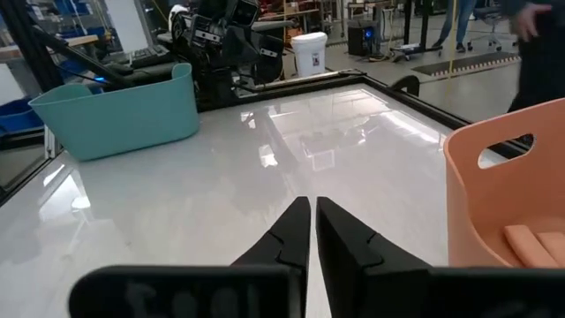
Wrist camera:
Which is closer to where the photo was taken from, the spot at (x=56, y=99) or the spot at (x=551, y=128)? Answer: the spot at (x=551, y=128)
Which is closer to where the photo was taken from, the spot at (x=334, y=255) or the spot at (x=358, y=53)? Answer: the spot at (x=334, y=255)
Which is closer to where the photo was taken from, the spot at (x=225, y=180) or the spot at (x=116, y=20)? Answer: the spot at (x=225, y=180)
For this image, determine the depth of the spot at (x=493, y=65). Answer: 3.254m
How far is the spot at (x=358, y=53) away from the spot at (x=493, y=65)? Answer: 1.785m
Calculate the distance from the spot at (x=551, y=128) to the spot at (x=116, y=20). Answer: 4.580m
